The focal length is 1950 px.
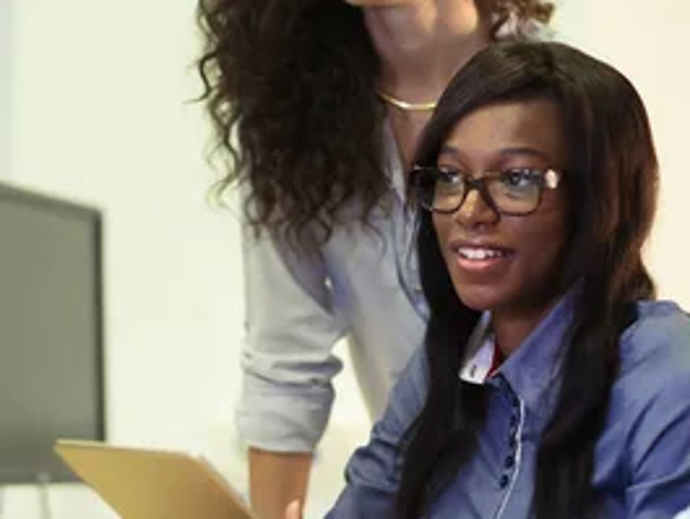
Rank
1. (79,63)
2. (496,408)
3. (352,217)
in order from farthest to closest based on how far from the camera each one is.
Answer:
1. (79,63)
2. (352,217)
3. (496,408)

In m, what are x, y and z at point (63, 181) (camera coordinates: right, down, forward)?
(-0.52, -0.15, 3.62)

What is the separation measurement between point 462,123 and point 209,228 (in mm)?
1505

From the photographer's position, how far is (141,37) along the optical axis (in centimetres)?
362

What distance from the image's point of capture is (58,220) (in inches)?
123

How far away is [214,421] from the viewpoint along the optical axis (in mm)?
3613

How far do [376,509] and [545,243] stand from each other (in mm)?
369

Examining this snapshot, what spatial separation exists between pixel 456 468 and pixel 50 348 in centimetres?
107

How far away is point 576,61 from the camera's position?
2168 millimetres

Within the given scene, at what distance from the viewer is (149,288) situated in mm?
3625

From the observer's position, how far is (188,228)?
3.63m

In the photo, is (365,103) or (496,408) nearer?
(496,408)

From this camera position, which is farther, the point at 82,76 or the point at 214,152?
the point at 82,76

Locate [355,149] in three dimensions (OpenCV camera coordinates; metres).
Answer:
(0.01, -0.15, 2.71)

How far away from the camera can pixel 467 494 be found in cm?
211

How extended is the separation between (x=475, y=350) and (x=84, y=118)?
1582mm

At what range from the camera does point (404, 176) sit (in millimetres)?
2725

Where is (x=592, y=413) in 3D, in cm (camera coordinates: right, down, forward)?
(25, 16, 202)

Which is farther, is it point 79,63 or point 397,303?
point 79,63

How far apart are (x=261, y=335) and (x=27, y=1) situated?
1.13 meters

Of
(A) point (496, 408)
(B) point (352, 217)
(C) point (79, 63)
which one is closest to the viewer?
(A) point (496, 408)

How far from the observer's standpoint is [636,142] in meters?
2.16

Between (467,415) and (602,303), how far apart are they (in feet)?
0.67
